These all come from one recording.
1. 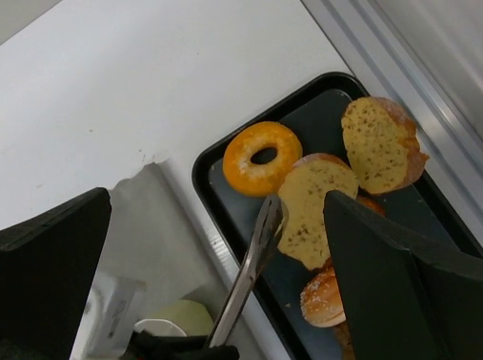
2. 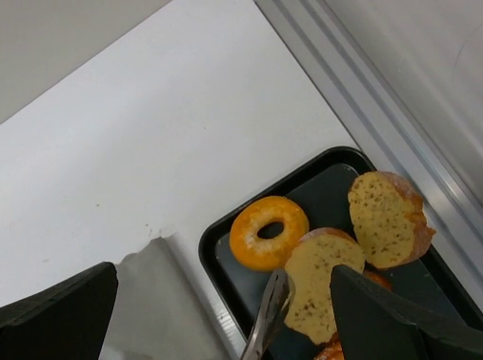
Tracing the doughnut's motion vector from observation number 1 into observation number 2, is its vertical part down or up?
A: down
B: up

A

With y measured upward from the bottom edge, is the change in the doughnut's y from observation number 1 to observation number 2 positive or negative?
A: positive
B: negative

B

